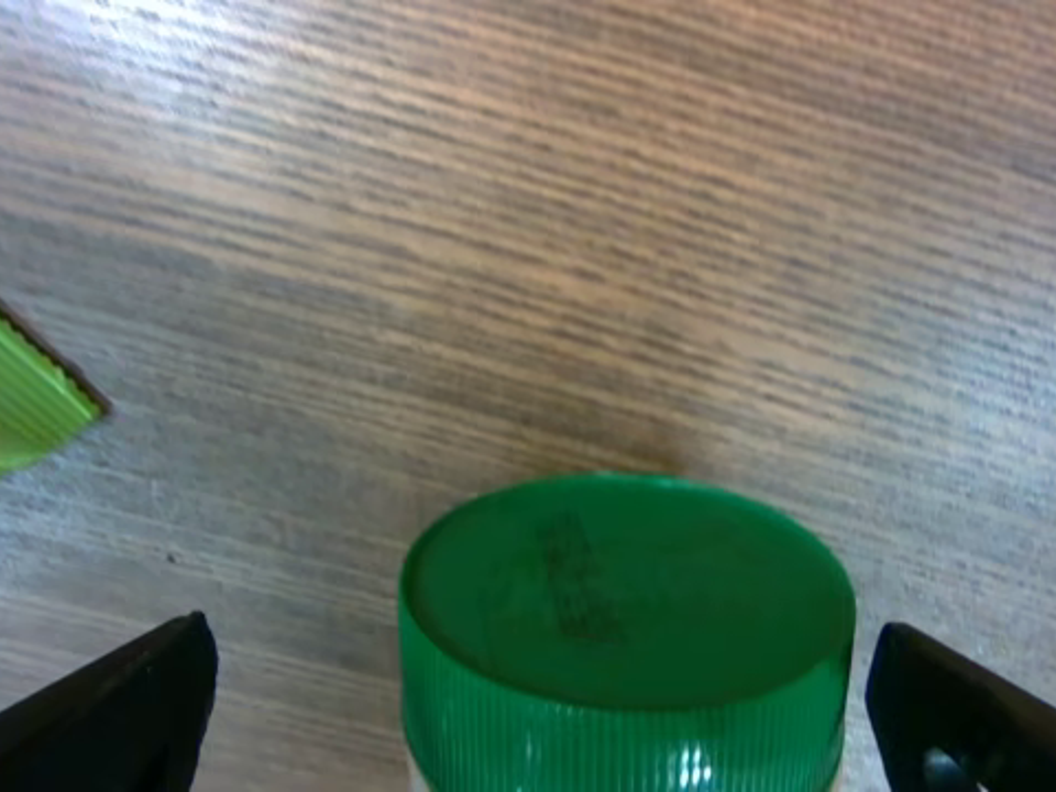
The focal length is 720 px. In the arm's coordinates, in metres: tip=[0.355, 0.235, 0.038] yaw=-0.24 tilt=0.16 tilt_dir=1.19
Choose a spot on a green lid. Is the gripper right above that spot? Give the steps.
Green lid: at (628, 608)
Going straight down, the gripper lands at: (539, 656)
Error right in the image ~ 0.012 m
Error up in the image ~ 0.007 m
Image right, in the arm's axes = (cos(yaw), sin(yaw)) = (cos(-0.24), sin(-0.24)) = (0.971, -0.238)
Image up, in the arm's axes = (-sin(yaw), cos(yaw)) = (0.238, 0.971)
Move = error right * image right + error up * image up = 0.012 * (0.971, -0.238) + 0.007 * (0.238, 0.971) = (0.013, 0.004) m
Target = tip + move = (0.355, 0.235) + (0.013, 0.004) = (0.368, 0.239) m
Length of the move = sqrt(0.013**2 + 0.004**2) = 0.014 m
Lined up (within 0.02 m)? 0.014 < 0.02, so yes
